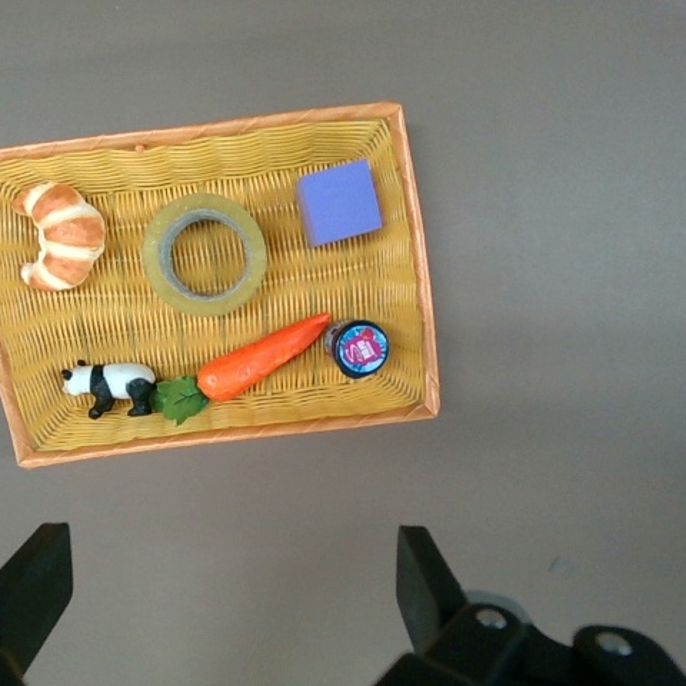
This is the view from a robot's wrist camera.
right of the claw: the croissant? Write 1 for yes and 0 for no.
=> 0
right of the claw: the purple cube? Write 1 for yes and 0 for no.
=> 1
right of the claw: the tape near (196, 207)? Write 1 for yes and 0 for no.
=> 0
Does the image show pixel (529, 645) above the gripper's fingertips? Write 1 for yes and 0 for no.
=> 0
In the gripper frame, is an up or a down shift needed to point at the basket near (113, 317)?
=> up
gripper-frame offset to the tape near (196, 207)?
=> left by 5.5 cm; up by 15.8 cm; forward by 34.4 cm
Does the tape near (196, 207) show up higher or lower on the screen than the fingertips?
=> higher
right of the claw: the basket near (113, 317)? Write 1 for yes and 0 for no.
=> 0
